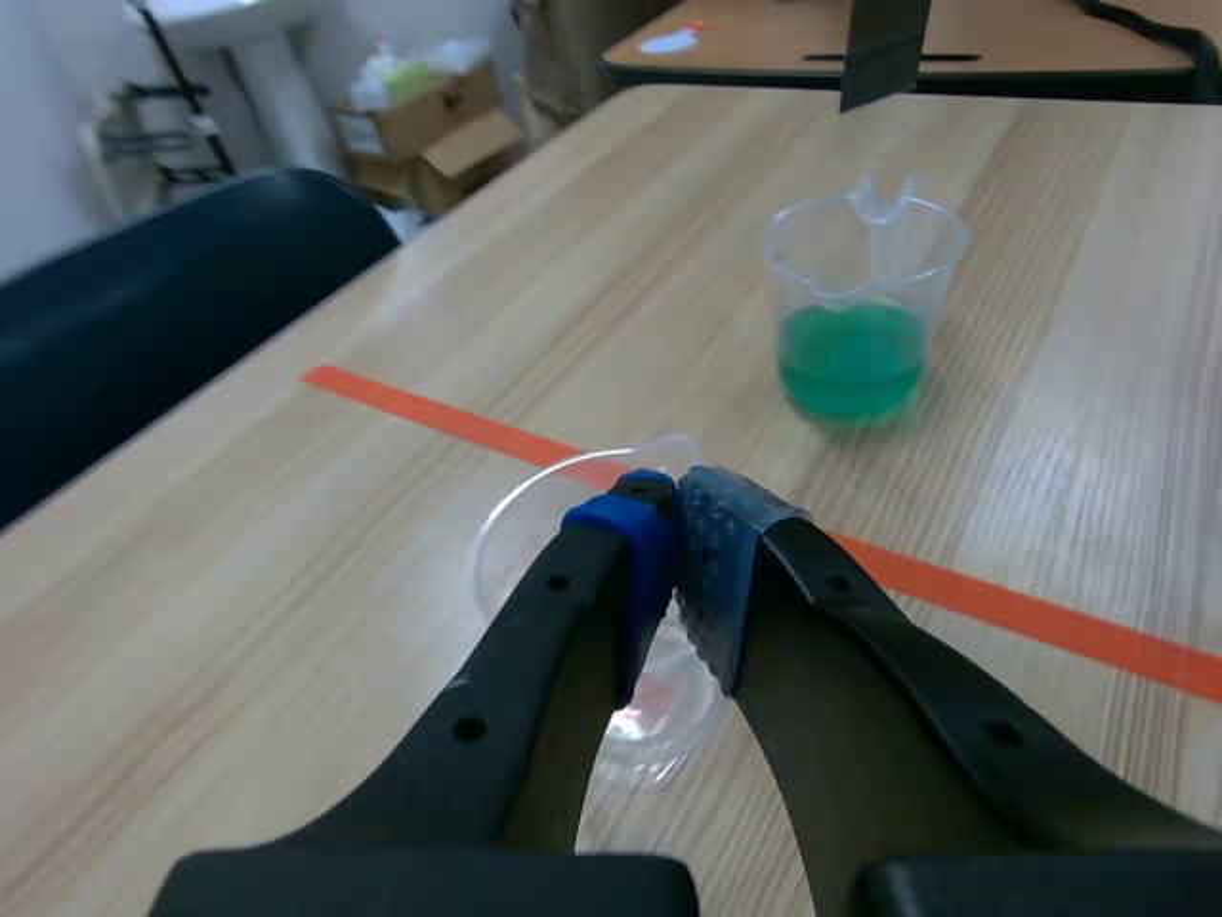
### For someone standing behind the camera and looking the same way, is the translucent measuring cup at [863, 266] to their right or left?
right

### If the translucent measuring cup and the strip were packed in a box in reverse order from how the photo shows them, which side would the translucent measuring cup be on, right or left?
right

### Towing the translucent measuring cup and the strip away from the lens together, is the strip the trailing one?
yes

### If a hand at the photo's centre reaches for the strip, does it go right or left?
right

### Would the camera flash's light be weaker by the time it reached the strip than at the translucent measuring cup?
no

